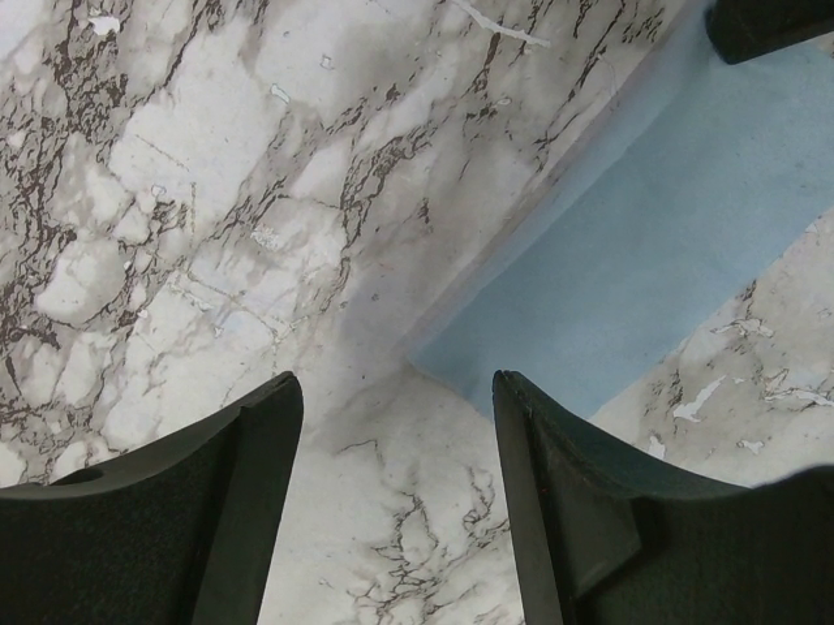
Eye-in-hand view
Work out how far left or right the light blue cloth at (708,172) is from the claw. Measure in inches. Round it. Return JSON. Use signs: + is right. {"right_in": 4}
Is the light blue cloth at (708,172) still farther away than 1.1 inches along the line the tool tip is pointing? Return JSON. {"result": true}
